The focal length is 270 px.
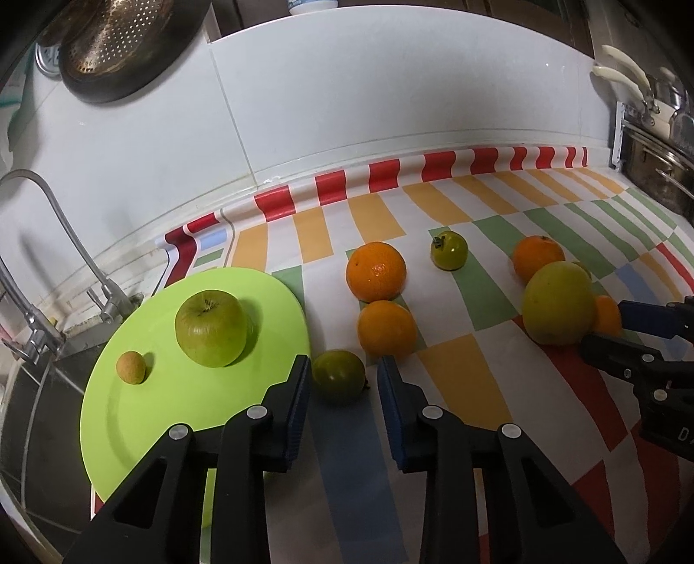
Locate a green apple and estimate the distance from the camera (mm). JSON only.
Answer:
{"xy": [211, 327], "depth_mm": 138}

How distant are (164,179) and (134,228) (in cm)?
9.4

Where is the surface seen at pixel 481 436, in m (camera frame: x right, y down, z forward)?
(0.042, 0.044, 0.066)

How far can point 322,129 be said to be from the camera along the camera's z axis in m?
0.269

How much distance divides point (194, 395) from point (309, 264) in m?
0.142

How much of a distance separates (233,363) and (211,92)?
287 mm

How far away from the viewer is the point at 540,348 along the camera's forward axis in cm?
12.7

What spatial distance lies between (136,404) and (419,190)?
360mm

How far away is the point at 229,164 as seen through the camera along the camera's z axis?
0.275 meters

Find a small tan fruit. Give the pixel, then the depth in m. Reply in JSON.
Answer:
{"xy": [130, 367], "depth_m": 0.152}

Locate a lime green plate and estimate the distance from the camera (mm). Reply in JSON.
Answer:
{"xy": [143, 416], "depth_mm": 139}

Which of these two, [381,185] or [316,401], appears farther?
[381,185]

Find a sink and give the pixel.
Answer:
(26,438)

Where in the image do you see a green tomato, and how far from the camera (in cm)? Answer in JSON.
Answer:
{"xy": [449, 250], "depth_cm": 17.8}

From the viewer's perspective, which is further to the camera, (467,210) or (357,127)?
(357,127)

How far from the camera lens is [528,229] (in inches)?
8.15

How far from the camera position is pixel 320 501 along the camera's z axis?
3.87 inches

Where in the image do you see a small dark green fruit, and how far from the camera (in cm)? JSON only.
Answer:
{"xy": [339, 376], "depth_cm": 12.5}

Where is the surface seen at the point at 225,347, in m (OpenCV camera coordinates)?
(-0.069, 0.031, 0.143)

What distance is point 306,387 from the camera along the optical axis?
10.0 cm

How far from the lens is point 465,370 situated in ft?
0.434

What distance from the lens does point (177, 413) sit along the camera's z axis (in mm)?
140

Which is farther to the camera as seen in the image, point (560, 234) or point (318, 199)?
point (318, 199)
